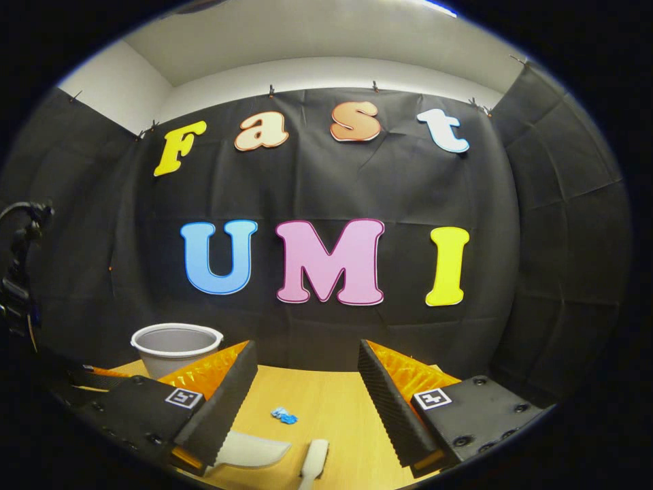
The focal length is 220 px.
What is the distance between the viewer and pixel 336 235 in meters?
0.640

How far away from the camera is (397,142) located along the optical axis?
663mm

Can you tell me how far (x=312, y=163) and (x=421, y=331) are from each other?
71.2 centimetres

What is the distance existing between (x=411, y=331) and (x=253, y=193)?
72.4cm

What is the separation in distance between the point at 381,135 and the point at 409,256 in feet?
1.580

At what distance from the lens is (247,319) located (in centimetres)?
63.9

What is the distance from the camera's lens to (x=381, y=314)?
0.611m

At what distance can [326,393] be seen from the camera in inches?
18.90

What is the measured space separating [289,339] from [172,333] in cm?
36.3

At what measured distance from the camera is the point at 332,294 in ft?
2.058

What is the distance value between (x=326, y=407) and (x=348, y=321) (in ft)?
0.987

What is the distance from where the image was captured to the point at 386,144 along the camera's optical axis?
664 mm

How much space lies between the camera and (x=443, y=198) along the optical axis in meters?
0.629

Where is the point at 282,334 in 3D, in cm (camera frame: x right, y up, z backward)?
(-13.4, -32.4, -62.9)

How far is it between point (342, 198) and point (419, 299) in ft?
1.383

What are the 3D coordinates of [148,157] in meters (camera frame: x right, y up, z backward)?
(-0.861, 0.509, -0.717)

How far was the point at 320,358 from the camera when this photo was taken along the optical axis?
61.6cm

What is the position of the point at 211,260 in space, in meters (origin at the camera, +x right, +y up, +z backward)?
(-0.390, -0.058, -0.662)
